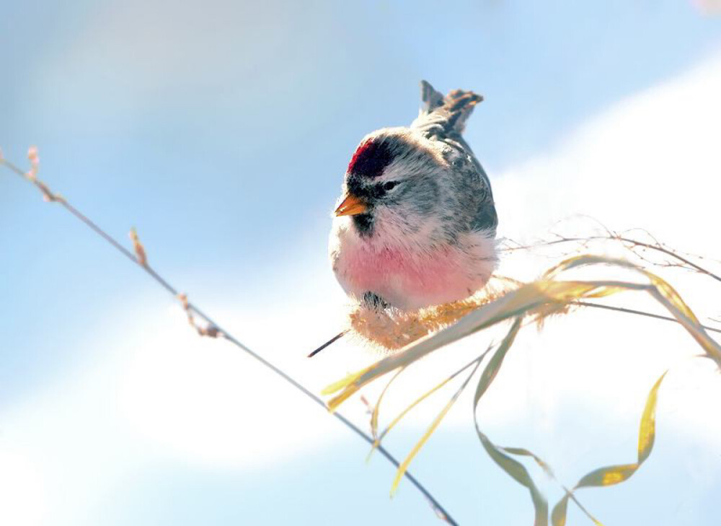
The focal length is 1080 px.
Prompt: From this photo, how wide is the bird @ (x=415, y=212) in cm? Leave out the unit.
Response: 5.8

